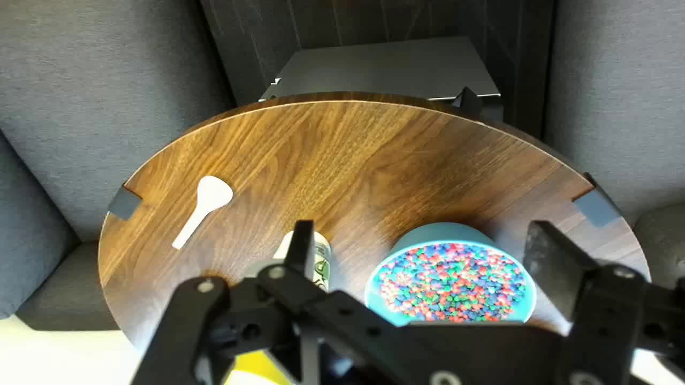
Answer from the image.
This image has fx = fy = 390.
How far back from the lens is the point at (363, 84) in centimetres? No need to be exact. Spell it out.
One hundred two centimetres.

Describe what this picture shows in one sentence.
A round wooden table between grey upholstered seats holds a white plastic spoon, a blue bowl of small colourful pieces and a partly hidden white container, with black gripper parts in the foreground.

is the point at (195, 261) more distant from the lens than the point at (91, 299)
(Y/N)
N.

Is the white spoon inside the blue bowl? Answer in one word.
No

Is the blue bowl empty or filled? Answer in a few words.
Filled with small colourful pieces.

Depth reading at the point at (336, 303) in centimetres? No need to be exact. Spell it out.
Ten centimetres.

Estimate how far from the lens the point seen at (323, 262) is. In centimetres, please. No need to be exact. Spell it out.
Forty-four centimetres.

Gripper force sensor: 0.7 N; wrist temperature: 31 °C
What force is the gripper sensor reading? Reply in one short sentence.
The gripper force sensor reads 0.7 N.

